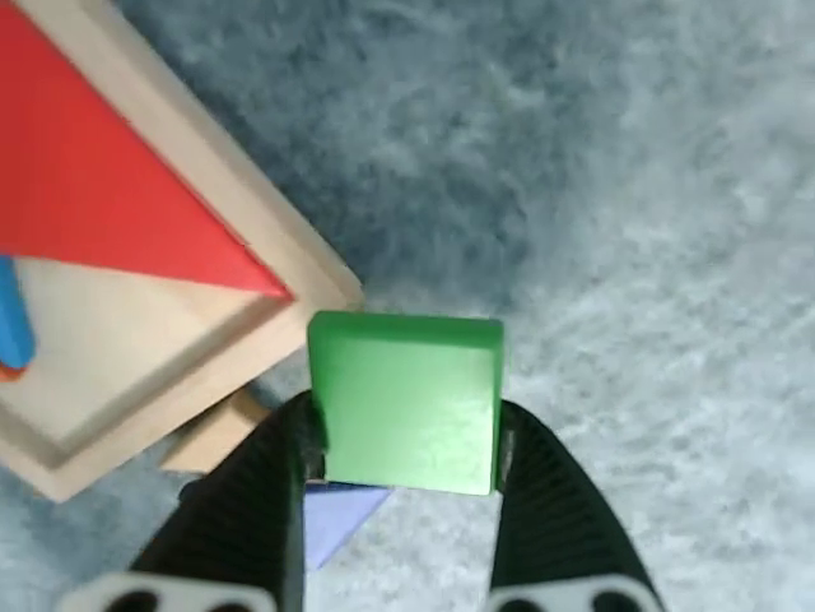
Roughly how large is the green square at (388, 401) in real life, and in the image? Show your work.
True size ~ 3.5 cm
Endpoints: (315, 398), (498, 407)
Size in the image = sqrt((498 - 315)**2 + (407 - 398)**2) = 183 px
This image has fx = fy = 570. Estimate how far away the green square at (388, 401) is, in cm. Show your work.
Distance = focal length * true size / size in the image = 570 * 3.5 / 183 = 10.9 cm
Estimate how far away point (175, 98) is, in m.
0.109
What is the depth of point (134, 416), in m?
0.150
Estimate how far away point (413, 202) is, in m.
0.121
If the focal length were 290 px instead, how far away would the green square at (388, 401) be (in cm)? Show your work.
Distance = focal length * true size / size in the image = 290 * 3.5 / 183 = 5.5 cm
